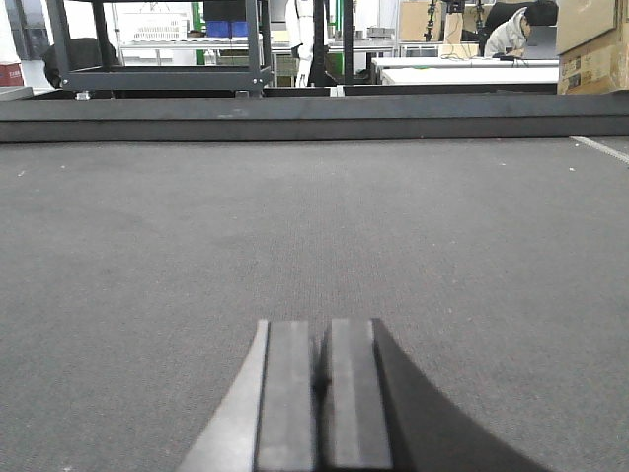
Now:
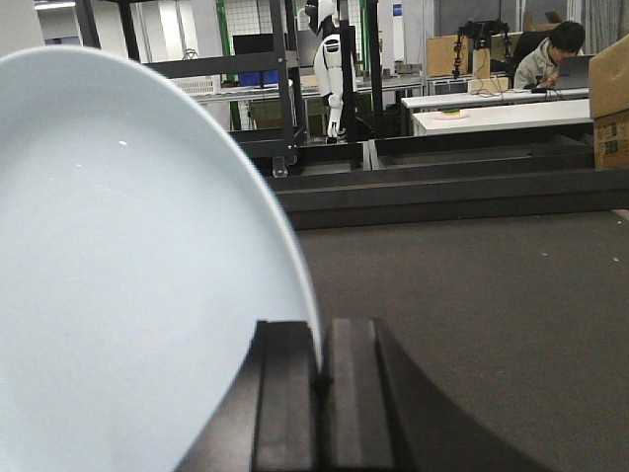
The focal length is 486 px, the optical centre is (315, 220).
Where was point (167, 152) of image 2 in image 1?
out of view
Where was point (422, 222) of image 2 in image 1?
[385, 140]
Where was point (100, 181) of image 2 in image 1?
out of view
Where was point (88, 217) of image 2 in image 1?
out of view
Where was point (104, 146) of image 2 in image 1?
out of view
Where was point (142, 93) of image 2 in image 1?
out of view
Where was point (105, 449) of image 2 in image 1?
out of view
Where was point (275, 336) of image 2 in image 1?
on the gripper
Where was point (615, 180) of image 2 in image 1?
[576, 105]
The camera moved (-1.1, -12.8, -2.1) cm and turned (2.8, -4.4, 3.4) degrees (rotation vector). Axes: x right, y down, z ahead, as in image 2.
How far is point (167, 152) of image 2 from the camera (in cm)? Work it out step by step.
In image 1: out of view, so can't triangulate
Depth ≈ 15.1 cm
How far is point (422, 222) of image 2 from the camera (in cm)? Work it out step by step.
In image 1: (385, 140)
Lens distortion: small
With the camera's turn undone = (385, 140) rotated by (-2.8, 4.4, -3.4) degrees = (419, 158)
Disparity in y = 158 − 222 = -64 px
Pixels from centre = 158 − 220 = -62 px
Depth = (focal length × move down − pixels from centre × move ahead) / disparity = (486 × (-12.8) − (-62) × (-2.1)) / (-64) = (-6220.8 − 130.2) / (-64) = -6351 / (-64) = 99.2 cm
